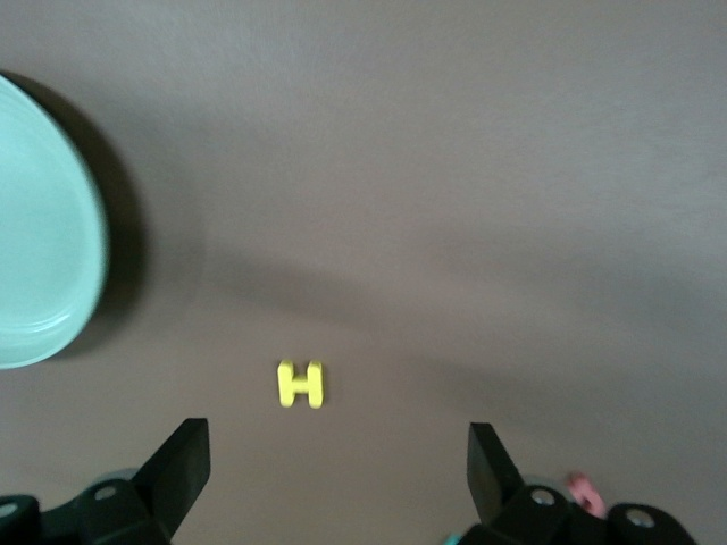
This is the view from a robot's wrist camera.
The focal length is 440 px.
- Can you tell how far the point at (491,256) is from the camera?
- It's roughly 270mm from the lens.
- Does the photo show a mint plate? Answer yes or no.
- yes
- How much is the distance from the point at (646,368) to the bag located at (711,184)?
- I don't see any bag in this image.
